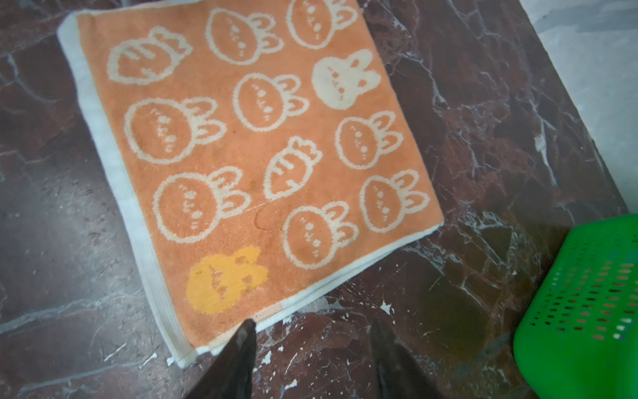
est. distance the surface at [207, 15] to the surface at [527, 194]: 0.395 meters
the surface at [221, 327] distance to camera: 0.169 meters
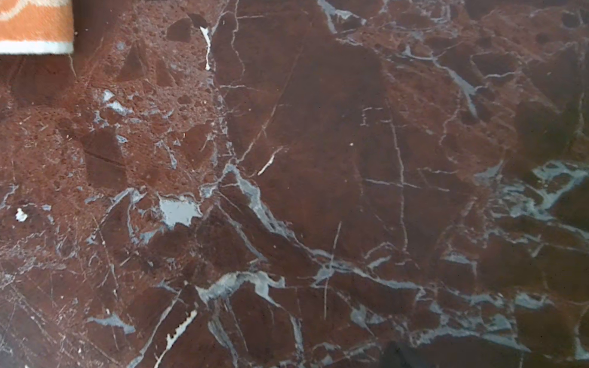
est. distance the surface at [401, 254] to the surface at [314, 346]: 0.062 meters
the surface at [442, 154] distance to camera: 0.253 meters
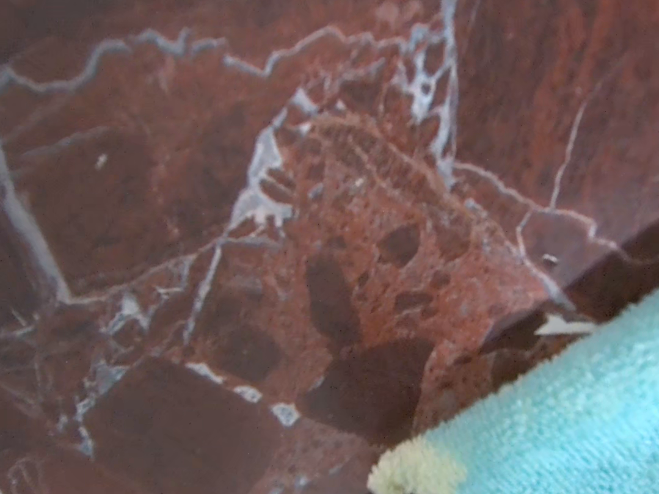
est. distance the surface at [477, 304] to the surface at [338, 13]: 0.055 meters
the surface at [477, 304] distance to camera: 0.078 meters
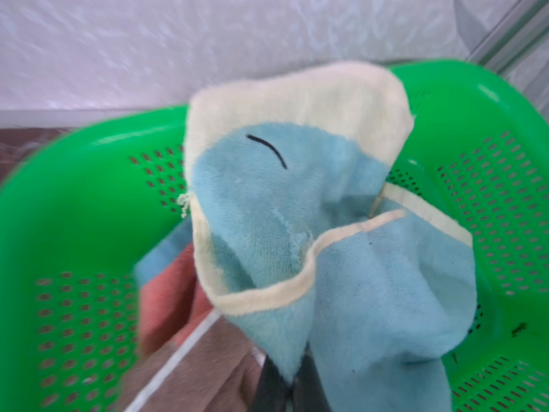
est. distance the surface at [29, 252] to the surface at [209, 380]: 0.109 meters
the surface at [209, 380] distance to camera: 0.118 meters
